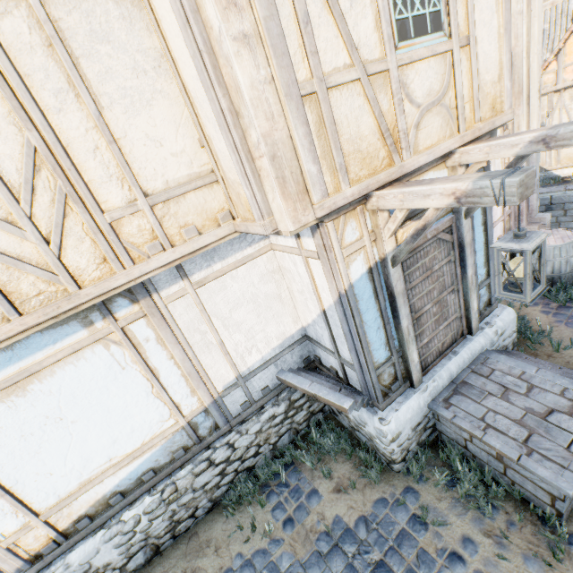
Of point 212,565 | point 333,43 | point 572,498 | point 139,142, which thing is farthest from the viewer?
point 212,565

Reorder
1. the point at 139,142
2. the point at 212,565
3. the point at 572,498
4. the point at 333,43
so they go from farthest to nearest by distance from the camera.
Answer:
the point at 212,565, the point at 572,498, the point at 139,142, the point at 333,43

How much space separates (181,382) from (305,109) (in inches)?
151

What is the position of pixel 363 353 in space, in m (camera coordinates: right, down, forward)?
(0.99, 0.87, 3.72)

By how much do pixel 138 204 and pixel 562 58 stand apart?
49.2 feet

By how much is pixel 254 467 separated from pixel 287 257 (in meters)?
3.70

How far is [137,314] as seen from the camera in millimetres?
3711

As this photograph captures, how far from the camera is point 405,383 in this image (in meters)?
4.23

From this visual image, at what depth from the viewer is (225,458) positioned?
182 inches

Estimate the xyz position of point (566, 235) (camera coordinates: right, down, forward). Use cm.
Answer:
(607, -112, 621)

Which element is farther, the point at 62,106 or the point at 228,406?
the point at 228,406

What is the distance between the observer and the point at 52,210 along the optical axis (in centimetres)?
266

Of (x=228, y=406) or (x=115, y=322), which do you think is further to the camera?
(x=228, y=406)

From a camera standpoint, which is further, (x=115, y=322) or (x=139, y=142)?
(x=115, y=322)

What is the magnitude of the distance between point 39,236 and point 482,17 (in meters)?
5.19

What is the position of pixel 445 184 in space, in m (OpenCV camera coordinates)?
(1.30, -0.83, 2.35)

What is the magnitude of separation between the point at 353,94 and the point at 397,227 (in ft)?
4.53

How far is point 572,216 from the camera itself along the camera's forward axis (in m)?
10.7

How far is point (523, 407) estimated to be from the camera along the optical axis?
3758 mm

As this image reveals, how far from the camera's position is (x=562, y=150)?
37.2 feet

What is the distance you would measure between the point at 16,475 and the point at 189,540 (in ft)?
8.51

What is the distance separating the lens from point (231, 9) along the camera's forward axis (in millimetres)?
2008

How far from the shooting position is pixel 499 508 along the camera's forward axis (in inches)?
140
